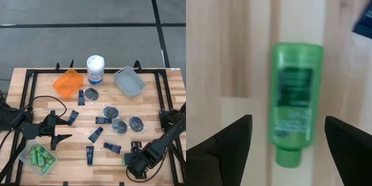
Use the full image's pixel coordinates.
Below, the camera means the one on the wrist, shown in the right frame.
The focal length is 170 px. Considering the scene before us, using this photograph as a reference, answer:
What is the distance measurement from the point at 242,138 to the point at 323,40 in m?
0.10

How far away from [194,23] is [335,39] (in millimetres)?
122

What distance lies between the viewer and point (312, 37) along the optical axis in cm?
13.9

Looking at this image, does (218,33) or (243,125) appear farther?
(218,33)

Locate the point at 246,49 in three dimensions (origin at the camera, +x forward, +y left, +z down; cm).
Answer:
(14.6, 2.8, -3.7)

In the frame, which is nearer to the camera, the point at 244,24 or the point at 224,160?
the point at 224,160

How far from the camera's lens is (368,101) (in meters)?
0.14

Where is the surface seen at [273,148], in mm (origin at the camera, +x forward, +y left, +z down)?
(159, 5, 53)

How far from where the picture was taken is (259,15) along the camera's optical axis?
0.14 m

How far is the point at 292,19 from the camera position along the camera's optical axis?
0.454 feet

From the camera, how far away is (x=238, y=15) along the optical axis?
0.14 meters

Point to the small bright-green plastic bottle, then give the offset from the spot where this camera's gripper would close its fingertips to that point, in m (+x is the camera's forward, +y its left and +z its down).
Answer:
[294, 111], offset (0.015, -0.005, -0.006)

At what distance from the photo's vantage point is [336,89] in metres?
0.14

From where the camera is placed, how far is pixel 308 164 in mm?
159

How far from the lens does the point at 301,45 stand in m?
0.12

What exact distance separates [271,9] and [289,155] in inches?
4.81

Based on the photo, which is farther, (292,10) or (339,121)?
(292,10)
